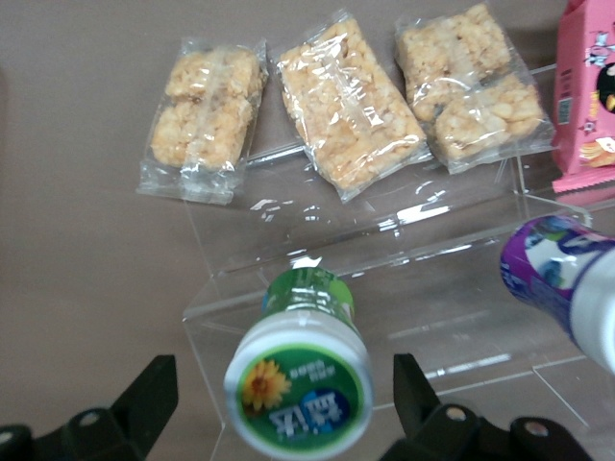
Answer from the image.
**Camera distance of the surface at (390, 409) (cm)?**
32.0 centimetres

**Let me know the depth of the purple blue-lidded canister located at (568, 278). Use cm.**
14.5 centimetres

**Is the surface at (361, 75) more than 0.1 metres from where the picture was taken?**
yep

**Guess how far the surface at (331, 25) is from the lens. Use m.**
0.251 metres

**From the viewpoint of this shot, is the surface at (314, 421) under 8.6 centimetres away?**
nope

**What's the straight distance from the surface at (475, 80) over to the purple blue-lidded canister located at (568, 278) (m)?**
0.142 metres

